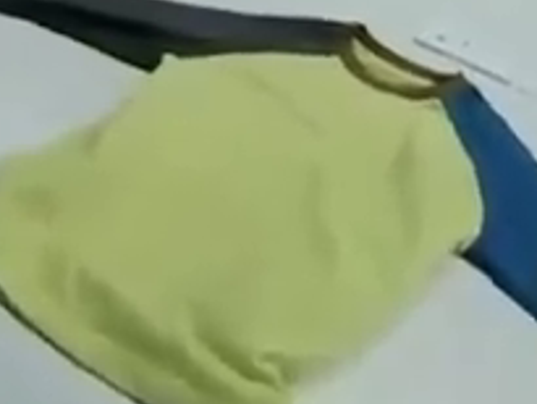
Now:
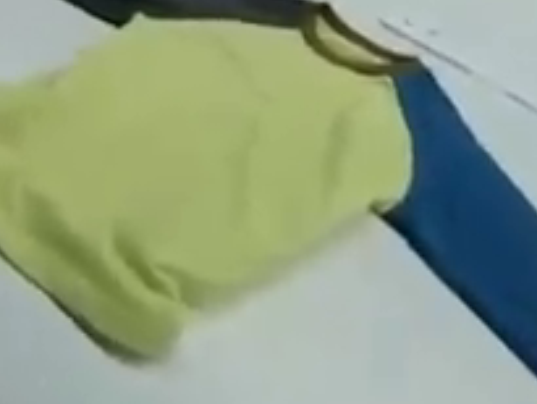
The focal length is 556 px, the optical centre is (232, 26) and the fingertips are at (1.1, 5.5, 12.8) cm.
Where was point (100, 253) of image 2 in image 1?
[184, 345]
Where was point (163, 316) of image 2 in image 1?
out of view
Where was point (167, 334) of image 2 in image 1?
out of view
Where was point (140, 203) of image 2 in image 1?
[210, 275]
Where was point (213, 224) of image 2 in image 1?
[300, 293]
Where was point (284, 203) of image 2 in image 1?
[367, 257]
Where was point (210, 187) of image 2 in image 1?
[286, 249]
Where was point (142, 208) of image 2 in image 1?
[215, 282]
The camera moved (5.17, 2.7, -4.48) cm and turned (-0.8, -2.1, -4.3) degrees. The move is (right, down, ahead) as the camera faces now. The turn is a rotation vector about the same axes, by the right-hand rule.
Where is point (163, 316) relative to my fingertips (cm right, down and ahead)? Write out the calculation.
Match in image 1: out of view, so can't triangulate
Depth by eye ≈ 27.9 cm
Right of the camera ≈ -3.8 cm
Down from the camera ≈ 16.2 cm
Offset = (right, down, depth) - fingertips = (-3.8, 16.2, 27.9) - (1.1, 5.5, 12.8) = (-4.9, 10.7, 15.1) cm
Between the fingers? no
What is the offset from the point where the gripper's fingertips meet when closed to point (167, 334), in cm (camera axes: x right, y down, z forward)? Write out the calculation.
Match in image 1: out of view, so can't triangulate
Depth by eye ≈ 27.6 cm
Right of the camera ≈ -3.6 cm
Down from the camera ≈ 17.3 cm
Offset = (right, down, depth) - fingertips = (-3.6, 17.3, 27.6) - (1.1, 5.5, 12.8) = (-4.7, 11.8, 14.8) cm
Between the fingers? no
